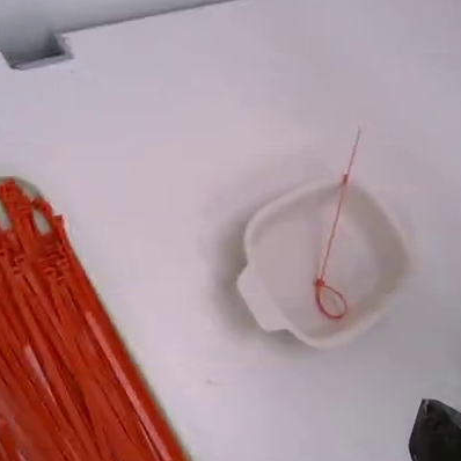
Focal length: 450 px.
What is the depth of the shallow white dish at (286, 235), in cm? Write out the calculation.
Real size ≈ 15.2 cm
Edge pixels: (279, 198), (364, 330)
Apparent size = √((364 − 279)² + (330 − 198)²) = 157 px
Distance from the camera = focal length × real size ÷ apparent size = 450 × 15.2 ÷ 157 = 43.6 cm
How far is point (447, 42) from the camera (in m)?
0.729
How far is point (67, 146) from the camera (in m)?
0.424
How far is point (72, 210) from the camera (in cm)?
40.4
